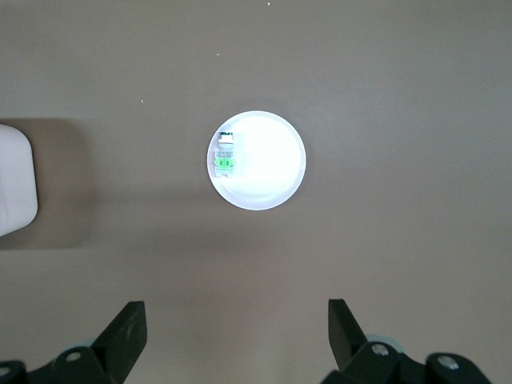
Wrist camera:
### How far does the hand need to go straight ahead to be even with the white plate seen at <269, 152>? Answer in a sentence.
Counting only the direction the gripper points, the white plate seen at <269, 152> is ahead of the jaw tips by 437mm.

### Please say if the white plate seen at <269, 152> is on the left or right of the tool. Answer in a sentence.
Relative to the gripper, the white plate seen at <269, 152> is on the right.

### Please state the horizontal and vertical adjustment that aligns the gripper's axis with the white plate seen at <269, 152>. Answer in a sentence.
To line the gripper up with the white plate seen at <269, 152> in its own frame, it should move 36mm to the right and 87mm up.

